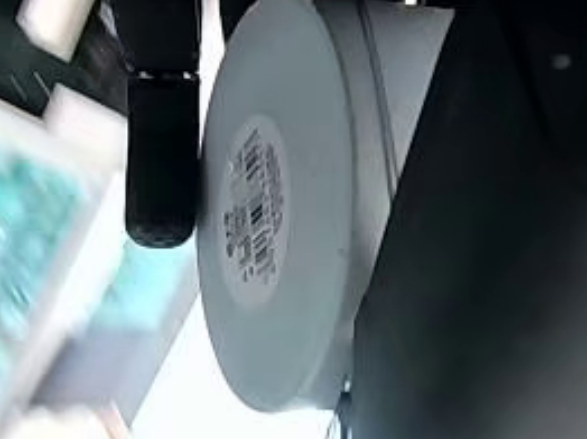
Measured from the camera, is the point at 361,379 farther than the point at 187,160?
No.

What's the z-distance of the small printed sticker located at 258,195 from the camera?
11.0 cm.

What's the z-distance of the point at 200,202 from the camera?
14.0 cm.

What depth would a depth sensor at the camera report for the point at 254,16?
11.6 cm.

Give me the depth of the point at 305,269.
9.4 cm.

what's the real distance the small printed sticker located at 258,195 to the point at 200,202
3.3 cm.

